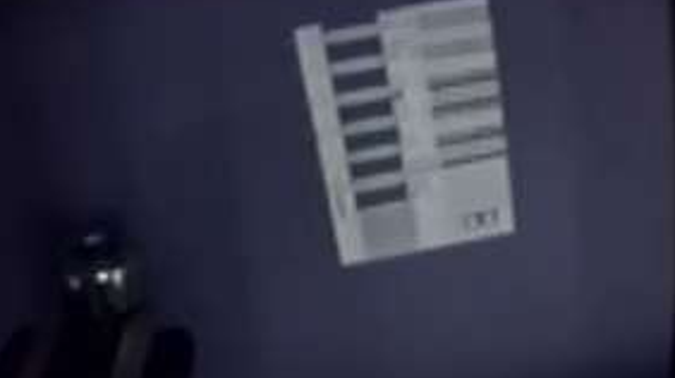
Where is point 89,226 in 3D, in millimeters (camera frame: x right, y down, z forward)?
(-49, 7, 178)

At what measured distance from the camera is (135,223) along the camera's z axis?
17.8 cm

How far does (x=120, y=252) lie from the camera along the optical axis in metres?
0.177

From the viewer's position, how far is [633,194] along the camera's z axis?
0.600 ft

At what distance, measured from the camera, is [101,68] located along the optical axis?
164 mm

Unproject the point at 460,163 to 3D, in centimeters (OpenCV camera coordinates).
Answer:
(2.4, -0.5, 17.8)

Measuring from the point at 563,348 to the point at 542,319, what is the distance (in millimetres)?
10

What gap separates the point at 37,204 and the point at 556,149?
10.3 cm

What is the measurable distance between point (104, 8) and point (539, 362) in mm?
119

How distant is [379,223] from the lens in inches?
7.16

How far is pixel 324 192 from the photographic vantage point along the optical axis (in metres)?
0.178

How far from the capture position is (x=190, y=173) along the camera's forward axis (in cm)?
17.4

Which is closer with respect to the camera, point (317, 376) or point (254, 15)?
point (254, 15)

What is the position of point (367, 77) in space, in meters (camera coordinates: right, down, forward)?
(0.006, -0.020, 0.169)

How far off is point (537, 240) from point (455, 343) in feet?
0.096

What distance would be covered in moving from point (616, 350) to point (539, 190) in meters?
0.046

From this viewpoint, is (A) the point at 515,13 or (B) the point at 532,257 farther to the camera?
(B) the point at 532,257

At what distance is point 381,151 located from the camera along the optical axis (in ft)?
0.576

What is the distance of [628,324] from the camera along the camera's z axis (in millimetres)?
197

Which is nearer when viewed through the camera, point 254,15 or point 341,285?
point 254,15

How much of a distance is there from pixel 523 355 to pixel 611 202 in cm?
4.0
